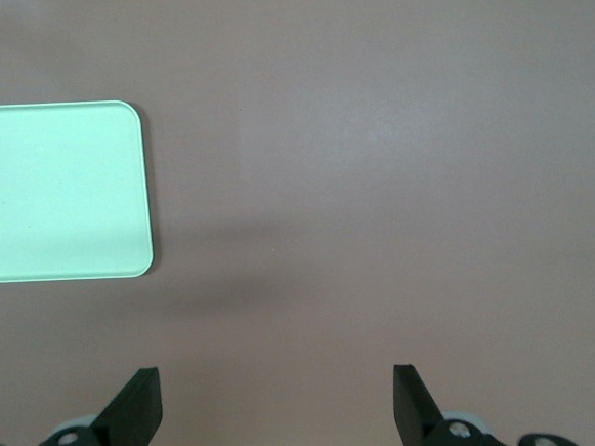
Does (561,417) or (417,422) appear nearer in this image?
(417,422)

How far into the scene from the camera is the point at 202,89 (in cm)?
58.5

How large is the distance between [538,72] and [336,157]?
32.0 centimetres

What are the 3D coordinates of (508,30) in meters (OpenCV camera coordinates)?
(0.305, -0.278, 0.565)

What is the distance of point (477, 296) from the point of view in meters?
0.620

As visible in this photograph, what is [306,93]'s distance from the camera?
1.912 ft

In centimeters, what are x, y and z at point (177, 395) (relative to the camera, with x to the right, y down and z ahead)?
(-19.8, 28.5, 65.2)

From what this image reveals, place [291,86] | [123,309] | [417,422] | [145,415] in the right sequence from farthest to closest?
[123,309] > [291,86] > [145,415] > [417,422]

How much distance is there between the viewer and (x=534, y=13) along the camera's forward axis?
56.1 centimetres

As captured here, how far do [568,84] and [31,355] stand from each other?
3.075ft

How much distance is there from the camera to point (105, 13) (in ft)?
1.877

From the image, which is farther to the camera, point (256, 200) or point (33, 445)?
point (33, 445)

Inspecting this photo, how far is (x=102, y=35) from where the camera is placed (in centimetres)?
57.6

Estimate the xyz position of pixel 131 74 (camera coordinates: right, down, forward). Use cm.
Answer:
(-24.3, -21.8, 58.3)

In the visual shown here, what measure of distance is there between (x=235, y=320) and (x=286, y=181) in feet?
0.769

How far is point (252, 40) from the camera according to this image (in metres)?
0.574

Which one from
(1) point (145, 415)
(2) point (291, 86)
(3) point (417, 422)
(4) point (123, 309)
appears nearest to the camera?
(3) point (417, 422)

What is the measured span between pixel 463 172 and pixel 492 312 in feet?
0.748

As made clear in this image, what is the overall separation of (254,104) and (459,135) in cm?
30.8

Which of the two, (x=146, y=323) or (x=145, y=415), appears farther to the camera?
(x=146, y=323)

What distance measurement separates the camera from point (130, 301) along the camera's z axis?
2.071 ft

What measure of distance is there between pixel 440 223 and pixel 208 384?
0.455 metres

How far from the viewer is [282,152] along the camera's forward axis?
59.5 cm
